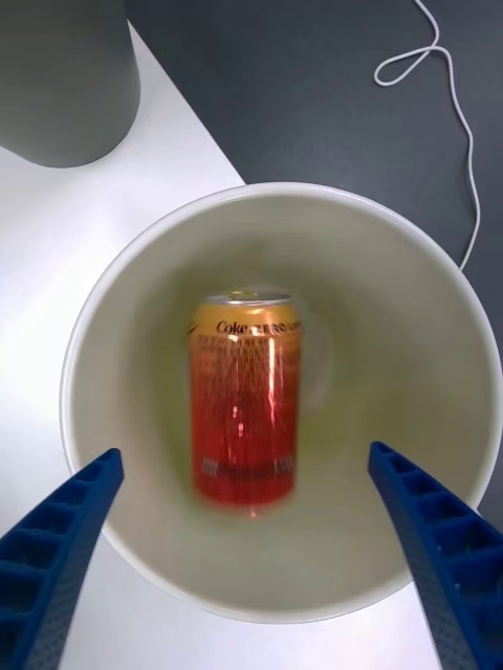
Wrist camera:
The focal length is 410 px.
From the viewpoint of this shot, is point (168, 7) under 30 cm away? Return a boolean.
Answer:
false
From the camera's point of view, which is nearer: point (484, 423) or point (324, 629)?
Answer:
Closer: point (484, 423)
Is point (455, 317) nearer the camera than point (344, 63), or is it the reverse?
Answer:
Point (455, 317) is in front.
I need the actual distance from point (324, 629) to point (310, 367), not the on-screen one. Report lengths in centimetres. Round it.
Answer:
Around 29 cm, point to point.
